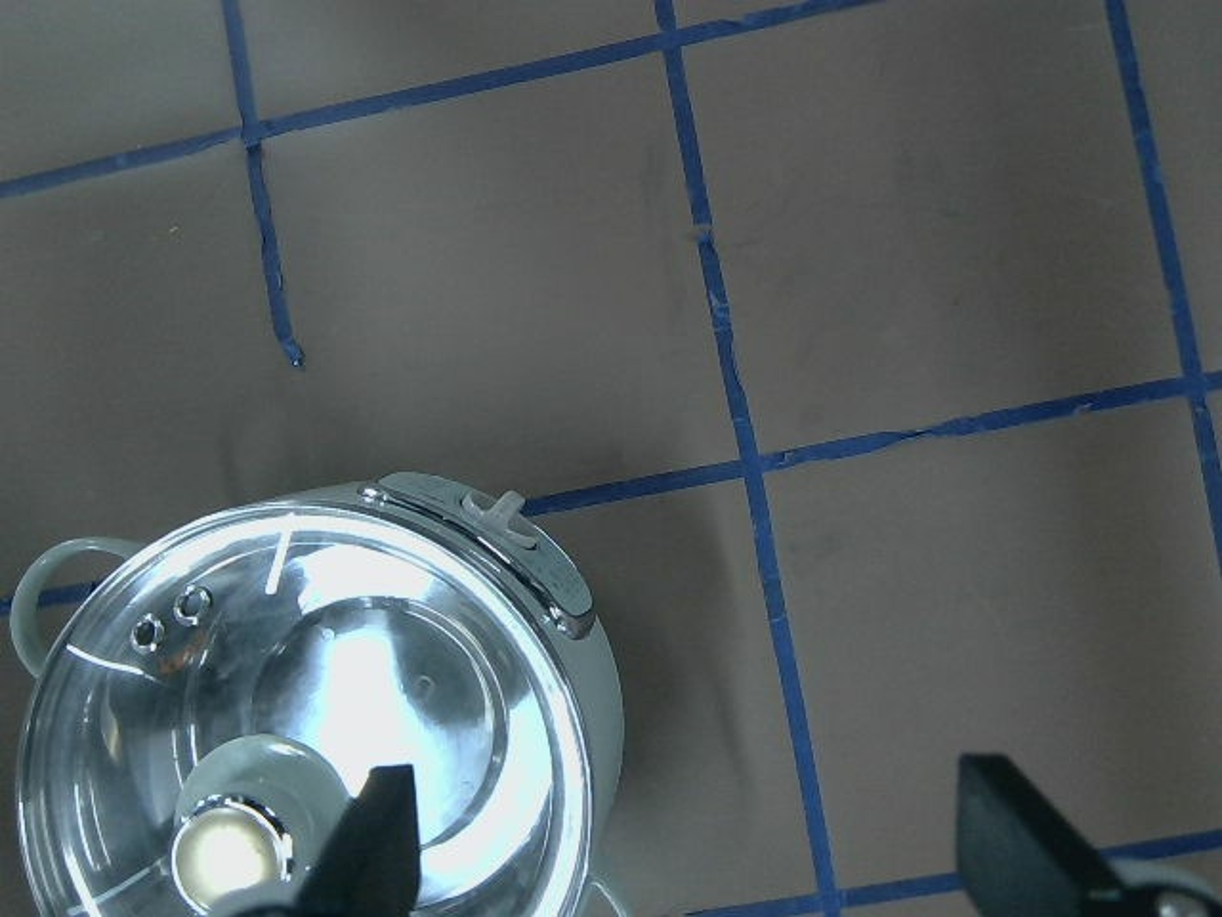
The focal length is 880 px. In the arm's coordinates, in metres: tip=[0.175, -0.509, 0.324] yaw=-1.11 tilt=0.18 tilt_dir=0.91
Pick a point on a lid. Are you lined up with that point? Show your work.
Lid: pixel (382, 709)
Going straight down, the gripper lands at: (687, 604)
Error right in the image ≈ -0.157 m
Error up in the image ≈ -0.049 m
Image right, in the arm's axes = (cos(yaw), sin(yaw)) = (cos(-1.11), sin(-1.11)) = (0.445, -0.896)
Image up, in the arm's axes = (-sin(yaw), cos(yaw)) = (0.896, 0.445)
Move = error right * image right + error up * image up = -0.157 * (0.445, -0.896) + (-0.049) * (0.896, 0.445) = (-0.114, 0.119) m
Target = tip + move = (0.175, -0.509) + (-0.114, 0.119) = (0.061, -0.390) m
Distance to move = sqrt((-0.114)^2 + 0.119^2) = 0.165 m
Lined up (within 0.02 m)? 0.165 >= 0.02, so no
